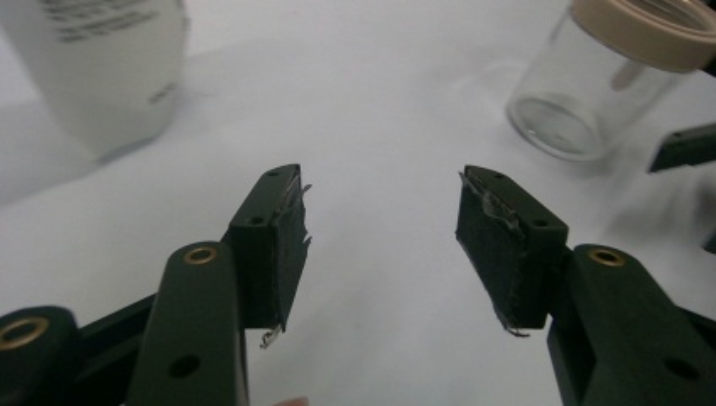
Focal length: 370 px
* **pixel (267, 183) observed depth:** 0.096 metres.
* **pixel (515, 146) observed depth:** 0.254 metres.
* **pixel (323, 384) observed depth:** 0.138 metres.
* **pixel (419, 369) observed depth:** 0.149 metres.
* **pixel (357, 264) observed depth:** 0.172 metres.
